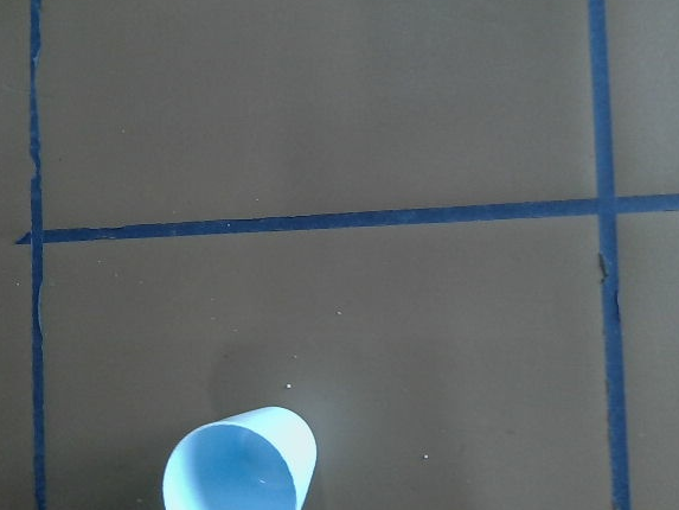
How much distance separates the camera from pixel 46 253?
412 mm

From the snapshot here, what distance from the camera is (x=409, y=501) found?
1.162ft

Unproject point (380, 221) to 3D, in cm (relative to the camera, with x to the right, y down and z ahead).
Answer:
(2.7, -2.2, 36.4)

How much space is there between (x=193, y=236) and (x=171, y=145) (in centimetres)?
6.8

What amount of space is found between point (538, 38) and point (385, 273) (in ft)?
0.582

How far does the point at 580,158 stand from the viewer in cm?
34.2

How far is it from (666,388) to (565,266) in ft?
0.305

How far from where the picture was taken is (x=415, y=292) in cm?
35.8

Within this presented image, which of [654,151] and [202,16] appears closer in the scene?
[654,151]

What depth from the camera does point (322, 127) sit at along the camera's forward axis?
1.228ft

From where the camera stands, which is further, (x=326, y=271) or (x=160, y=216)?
(x=160, y=216)

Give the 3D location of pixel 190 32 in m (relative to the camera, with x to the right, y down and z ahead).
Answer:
(-0.107, -0.160, 0.396)

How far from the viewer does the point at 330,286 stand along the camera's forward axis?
36.9cm

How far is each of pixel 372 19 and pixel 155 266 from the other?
22.8 centimetres

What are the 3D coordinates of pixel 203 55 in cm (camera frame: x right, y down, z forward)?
(-9.7, -14.3, 39.3)

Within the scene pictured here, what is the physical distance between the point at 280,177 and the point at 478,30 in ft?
0.527

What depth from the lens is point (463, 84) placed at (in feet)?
1.172

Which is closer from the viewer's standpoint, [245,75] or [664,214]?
[664,214]

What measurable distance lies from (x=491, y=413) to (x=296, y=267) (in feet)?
0.518

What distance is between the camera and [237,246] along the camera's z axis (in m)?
0.383

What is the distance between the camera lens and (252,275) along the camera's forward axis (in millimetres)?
380
